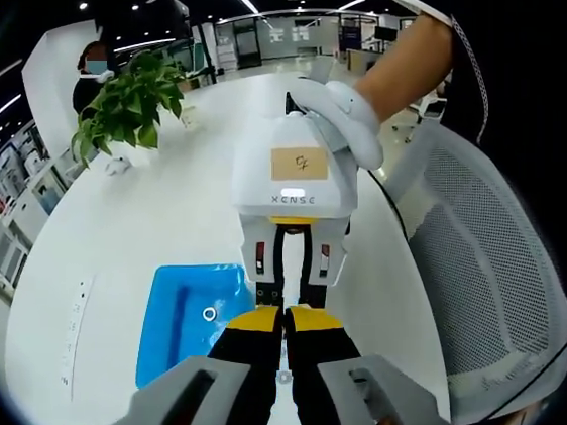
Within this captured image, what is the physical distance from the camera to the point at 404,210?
356 mm

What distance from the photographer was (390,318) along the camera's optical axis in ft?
0.699

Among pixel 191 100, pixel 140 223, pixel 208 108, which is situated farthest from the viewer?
pixel 191 100

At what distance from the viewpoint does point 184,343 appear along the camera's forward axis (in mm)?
211

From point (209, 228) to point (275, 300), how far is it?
8.78 inches

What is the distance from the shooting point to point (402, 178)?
339mm

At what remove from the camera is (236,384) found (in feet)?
0.149

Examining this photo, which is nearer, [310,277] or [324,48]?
[310,277]

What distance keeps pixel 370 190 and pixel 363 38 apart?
18.823ft

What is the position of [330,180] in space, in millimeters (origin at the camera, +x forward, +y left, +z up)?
(91, -21, 14)

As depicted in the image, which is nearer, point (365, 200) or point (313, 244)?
point (313, 244)

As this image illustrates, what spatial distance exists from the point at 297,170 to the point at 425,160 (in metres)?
0.318

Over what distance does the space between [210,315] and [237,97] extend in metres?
1.008

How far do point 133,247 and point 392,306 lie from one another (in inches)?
17.33

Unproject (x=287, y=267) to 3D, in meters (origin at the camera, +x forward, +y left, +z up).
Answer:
(0.285, -0.005, -0.074)

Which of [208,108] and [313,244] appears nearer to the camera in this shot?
[313,244]

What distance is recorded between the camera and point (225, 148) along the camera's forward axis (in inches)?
21.37

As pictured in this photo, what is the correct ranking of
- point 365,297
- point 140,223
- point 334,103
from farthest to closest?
point 140,223 → point 365,297 → point 334,103

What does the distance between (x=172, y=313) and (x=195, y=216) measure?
0.189 meters

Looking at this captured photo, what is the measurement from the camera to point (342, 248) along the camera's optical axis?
159 millimetres

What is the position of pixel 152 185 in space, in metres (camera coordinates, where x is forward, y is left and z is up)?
(0.471, 0.335, 0.069)

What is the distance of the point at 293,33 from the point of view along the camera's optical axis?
444.3 centimetres

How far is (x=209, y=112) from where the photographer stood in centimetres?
82.6
